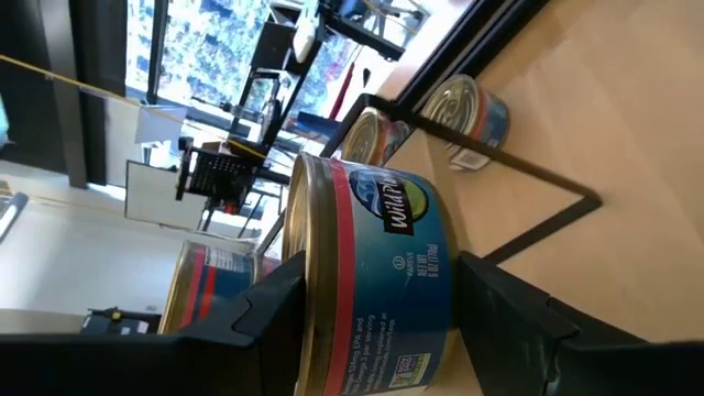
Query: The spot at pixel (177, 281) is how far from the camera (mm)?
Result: It's roughly 188 mm from the lens.
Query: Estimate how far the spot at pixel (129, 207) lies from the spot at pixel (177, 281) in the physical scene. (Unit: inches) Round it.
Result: It's about 153 in.
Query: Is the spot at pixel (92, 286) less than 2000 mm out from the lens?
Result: No
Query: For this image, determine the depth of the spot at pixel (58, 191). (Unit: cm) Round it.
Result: I'd estimate 350 cm.
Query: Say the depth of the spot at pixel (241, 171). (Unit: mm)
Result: It's about 2186 mm away.
